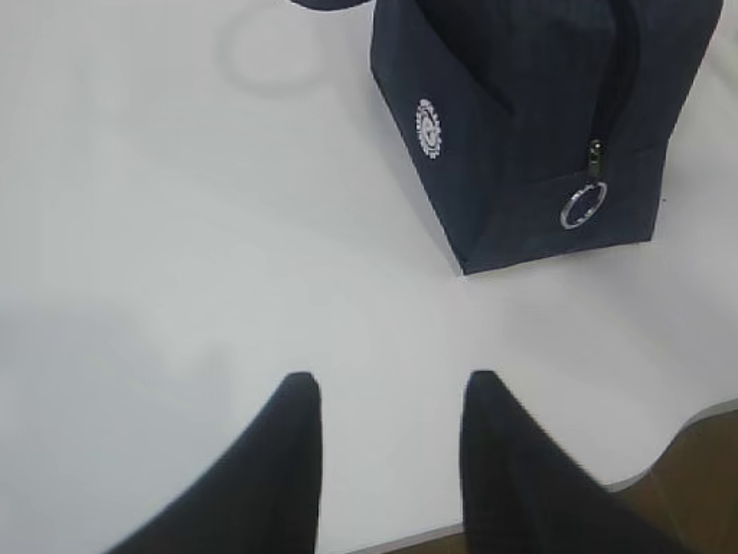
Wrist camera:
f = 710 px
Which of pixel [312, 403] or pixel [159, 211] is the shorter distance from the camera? Pixel [312, 403]
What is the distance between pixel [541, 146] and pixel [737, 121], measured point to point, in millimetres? About 235 millimetres
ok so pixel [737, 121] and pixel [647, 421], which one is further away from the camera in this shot Pixel [737, 121]
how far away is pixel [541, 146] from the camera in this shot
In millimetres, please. About 331 millimetres
